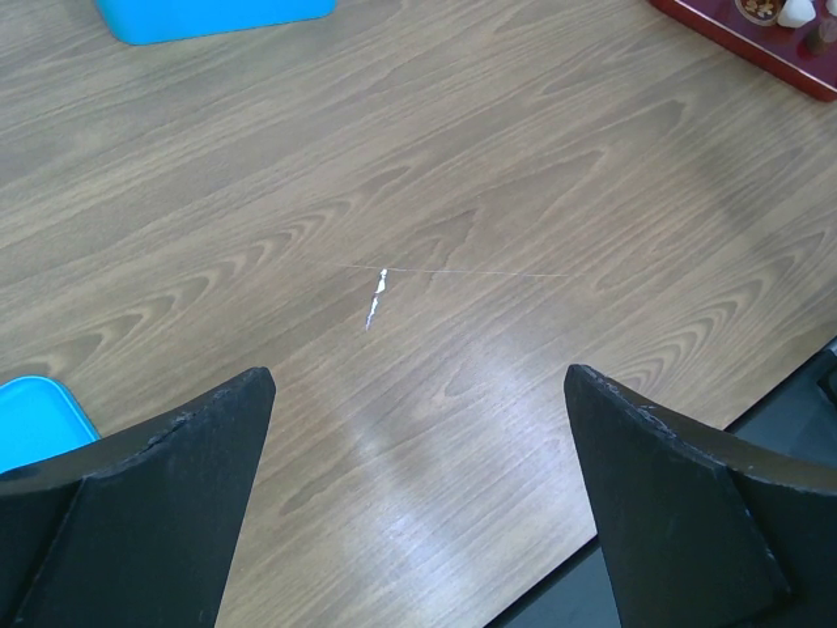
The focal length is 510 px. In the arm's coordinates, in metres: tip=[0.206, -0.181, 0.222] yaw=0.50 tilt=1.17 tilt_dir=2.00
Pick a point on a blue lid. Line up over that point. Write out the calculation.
Blue lid: pixel (45, 424)
Going straight down, the gripper lands at: (371, 431)
Offset right in the picture ≈ -0.206 m
Offset up in the picture ≈ 0.003 m
Picture right, in the arm's axes = (cos(yaw), sin(yaw)) = (cos(0.50), sin(0.50)) = (0.878, 0.479)
Picture up, in the arm's axes = (-sin(yaw), cos(yaw)) = (-0.479, 0.878)
Move = offset right · picture right + offset up · picture up = -0.206 · (0.878, 0.479) + 0.003 · (-0.479, 0.878) = (-0.182, -0.096) m
Goal = tip + move = (0.206, -0.181) + (-0.182, -0.096) = (0.024, -0.277) m
Length of the move = √((-0.182)² + (-0.096)²) = 0.206 m
Already lined up (within 0.02 m)? 0.206 ≥ 0.02, so no
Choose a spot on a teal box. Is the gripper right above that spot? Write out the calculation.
Teal box: pixel (140, 22)
Going straight down, the gripper lands at: (371, 431)
Offset right in the picture ≈ -0.180 m
Offset up in the picture ≈ 0.297 m
Picture right, in the arm's axes = (cos(yaw), sin(yaw)) = (cos(0.50), sin(0.50)) = (0.878, 0.479)
Picture up, in the arm's axes = (-sin(yaw), cos(yaw)) = (-0.479, 0.878)
Move = offset right · picture right + offset up · picture up = -0.180 · (0.878, 0.479) + 0.297 · (-0.479, 0.878) = (-0.300, 0.175) m
Goal = tip + move = (0.206, -0.181) + (-0.300, 0.175) = (-0.094, -0.006) m
Length of the move = √((-0.300)² + 0.175²) = 0.347 m
Lined up (within 0.02 m)? 0.347 ≥ 0.02, so no
